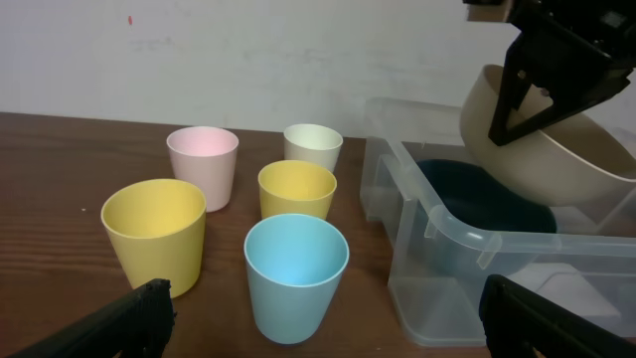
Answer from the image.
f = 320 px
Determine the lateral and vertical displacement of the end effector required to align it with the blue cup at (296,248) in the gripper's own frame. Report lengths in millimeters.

It's 20 mm left and 102 mm down.

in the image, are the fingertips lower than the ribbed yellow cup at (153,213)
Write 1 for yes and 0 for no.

1.

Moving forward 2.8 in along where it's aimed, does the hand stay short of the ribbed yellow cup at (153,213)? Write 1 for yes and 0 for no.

1

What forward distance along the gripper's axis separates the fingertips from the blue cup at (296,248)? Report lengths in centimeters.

15.2 cm along the approach axis.

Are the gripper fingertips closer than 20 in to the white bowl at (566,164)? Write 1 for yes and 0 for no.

1

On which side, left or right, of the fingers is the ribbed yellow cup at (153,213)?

I'm going with left.

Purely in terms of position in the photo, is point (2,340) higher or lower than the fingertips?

Point (2,340) is lower in the photo.

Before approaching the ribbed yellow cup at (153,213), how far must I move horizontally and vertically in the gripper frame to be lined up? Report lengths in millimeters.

Go 151 mm left and 84 mm down.

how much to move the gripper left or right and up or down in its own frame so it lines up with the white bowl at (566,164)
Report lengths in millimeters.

Move 185 mm right and 23 mm down.

